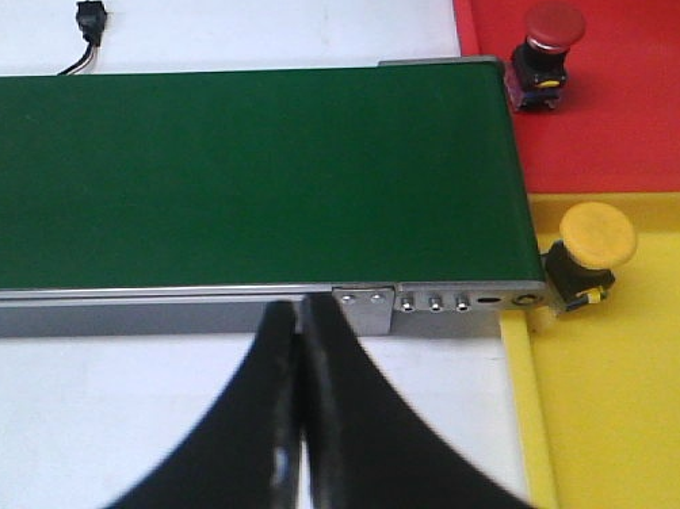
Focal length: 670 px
Query: i want the yellow tray at column 622, row 383 where the yellow button at column 599, row 234 is. how far left/right, up/down and forward/back in camera terms? Round it.
Result: left: 0.03m / up: 0.09m / back: 0.03m
Query: To move the yellow button at column 599, row 234 onto the spot where the red tray at column 641, row 122 is, which way and how far in camera left/right, up/down and forward/back? Round it.
Result: right: 0.09m / up: 0.07m / forward: 0.13m
Query: Does the red button at column 553, row 22 span less than 0.02m in width? Write 1 for yes and 0 for no.
Result: 0
Query: Relative to the photo, should the red button at column 553, row 22 be pushed down or up so it arrives at the yellow button at column 599, row 234?
Result: down
